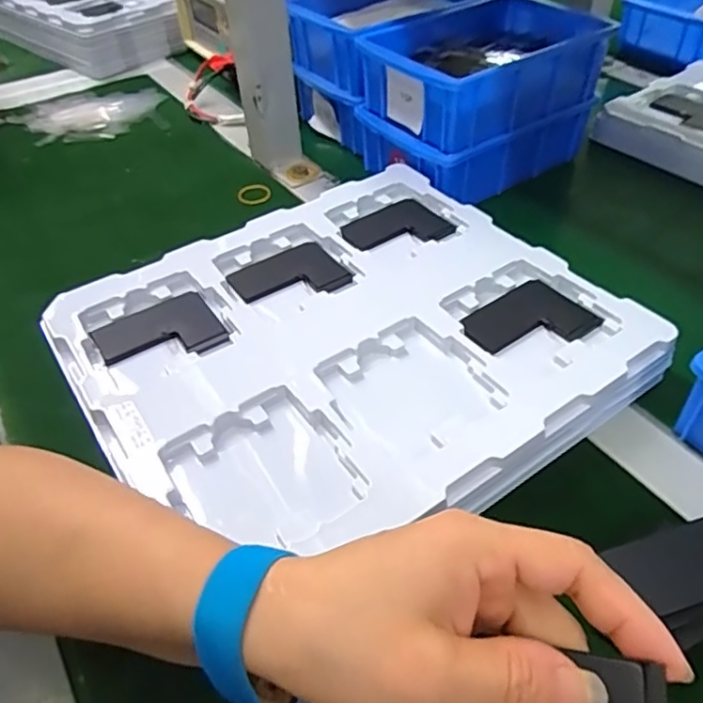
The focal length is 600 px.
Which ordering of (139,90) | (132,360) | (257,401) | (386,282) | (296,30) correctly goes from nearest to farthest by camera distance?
(257,401)
(132,360)
(386,282)
(296,30)
(139,90)

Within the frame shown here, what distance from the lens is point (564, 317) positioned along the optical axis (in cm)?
40.3

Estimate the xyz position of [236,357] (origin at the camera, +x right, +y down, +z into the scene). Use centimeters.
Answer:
(-7.3, 0.4, 37.9)

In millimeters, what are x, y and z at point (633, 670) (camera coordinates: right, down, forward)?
(86, 97, 183)

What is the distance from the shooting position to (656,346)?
36.9cm

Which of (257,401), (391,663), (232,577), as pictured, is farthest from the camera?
(257,401)

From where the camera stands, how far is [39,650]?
971mm

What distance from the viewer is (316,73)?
24.63 inches

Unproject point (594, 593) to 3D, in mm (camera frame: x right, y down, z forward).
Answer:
(77, 77, 190)

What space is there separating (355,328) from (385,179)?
0.190 m

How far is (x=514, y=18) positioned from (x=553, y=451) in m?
0.467

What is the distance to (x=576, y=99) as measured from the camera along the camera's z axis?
55.2 centimetres

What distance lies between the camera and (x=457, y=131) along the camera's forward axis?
1.611 ft

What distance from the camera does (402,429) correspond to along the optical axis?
13.36 inches

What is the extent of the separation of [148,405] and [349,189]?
10.22 inches

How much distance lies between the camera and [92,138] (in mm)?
686

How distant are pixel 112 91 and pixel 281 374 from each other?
0.605 m

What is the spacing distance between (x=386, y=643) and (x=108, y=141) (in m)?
0.660

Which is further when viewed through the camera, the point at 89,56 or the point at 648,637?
the point at 89,56

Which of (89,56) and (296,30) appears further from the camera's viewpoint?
(89,56)

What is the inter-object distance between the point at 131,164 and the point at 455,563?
58.3 cm

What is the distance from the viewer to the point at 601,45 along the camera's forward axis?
1.732ft

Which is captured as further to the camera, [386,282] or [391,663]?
[386,282]
